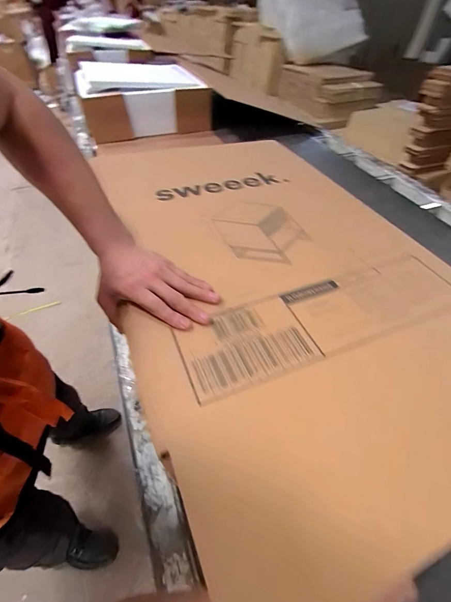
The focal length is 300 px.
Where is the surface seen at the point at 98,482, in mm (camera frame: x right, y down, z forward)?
(-480, 685, 1130)

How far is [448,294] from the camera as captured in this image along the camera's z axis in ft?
1.41

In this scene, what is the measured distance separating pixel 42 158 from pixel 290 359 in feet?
1.22

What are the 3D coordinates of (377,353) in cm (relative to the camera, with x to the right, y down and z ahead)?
(18.2, 6.3, 35.7)

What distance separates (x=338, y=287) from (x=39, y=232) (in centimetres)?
219.2

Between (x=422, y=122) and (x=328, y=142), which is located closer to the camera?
(x=328, y=142)

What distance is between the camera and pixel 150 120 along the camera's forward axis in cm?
115.2

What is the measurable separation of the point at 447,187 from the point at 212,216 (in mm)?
1663

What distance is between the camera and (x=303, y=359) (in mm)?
342

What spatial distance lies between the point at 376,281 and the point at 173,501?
415mm

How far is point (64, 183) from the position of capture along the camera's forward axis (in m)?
0.36

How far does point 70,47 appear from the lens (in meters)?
1.60

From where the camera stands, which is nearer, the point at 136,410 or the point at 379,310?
the point at 379,310

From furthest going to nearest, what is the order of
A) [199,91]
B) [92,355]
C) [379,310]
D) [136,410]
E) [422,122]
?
[422,122] > [92,355] > [199,91] > [136,410] > [379,310]

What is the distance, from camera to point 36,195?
7.179 ft

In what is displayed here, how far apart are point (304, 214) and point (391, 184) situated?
69.0 cm

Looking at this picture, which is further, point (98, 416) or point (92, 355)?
point (92, 355)

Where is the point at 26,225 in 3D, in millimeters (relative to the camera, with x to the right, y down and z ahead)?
(-1362, -516, 2051)

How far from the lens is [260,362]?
340 millimetres

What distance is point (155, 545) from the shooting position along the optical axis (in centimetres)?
36.6

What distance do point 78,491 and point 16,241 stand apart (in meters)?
1.63

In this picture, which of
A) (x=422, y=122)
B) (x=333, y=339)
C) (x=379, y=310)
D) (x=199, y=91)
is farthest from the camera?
(x=422, y=122)

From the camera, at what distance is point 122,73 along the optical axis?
1229 mm
